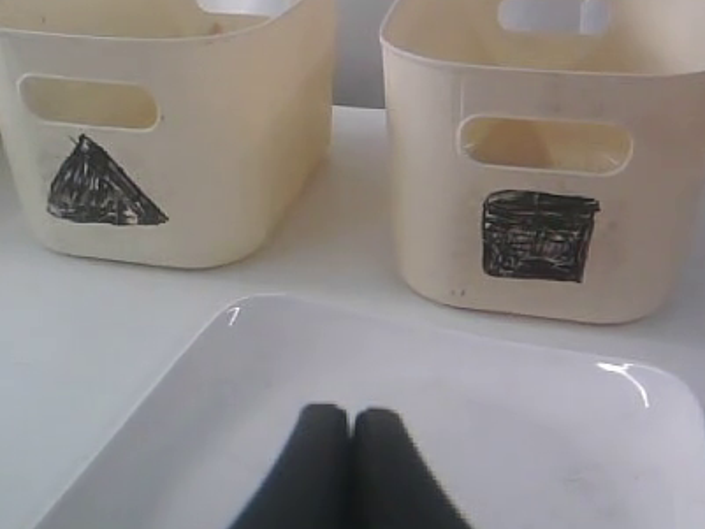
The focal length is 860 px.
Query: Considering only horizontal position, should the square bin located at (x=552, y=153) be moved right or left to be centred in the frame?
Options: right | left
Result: left
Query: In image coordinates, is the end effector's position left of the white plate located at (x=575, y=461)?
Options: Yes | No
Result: Yes
